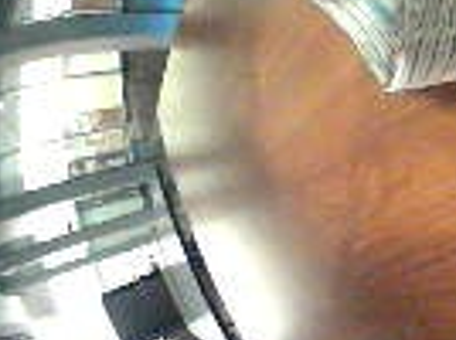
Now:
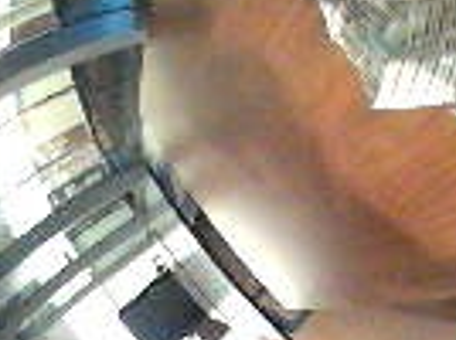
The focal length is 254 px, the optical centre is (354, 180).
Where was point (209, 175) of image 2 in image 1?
[203, 194]
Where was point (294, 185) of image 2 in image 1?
[265, 226]
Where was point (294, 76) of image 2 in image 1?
[278, 113]
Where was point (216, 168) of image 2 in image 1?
[206, 187]
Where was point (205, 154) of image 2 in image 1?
[200, 171]
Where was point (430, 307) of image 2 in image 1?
out of view
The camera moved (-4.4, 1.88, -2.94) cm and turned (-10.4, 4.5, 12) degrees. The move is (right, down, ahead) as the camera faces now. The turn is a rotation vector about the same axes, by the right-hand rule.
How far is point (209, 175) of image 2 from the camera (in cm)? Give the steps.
In image 1: (203, 194)
Lens distortion: too large to triangulate
Depth by eye ~ 43.3 cm
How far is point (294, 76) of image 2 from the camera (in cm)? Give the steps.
In image 1: (278, 113)
Lens distortion: too large to triangulate
Depth by eye ~ 23.7 cm
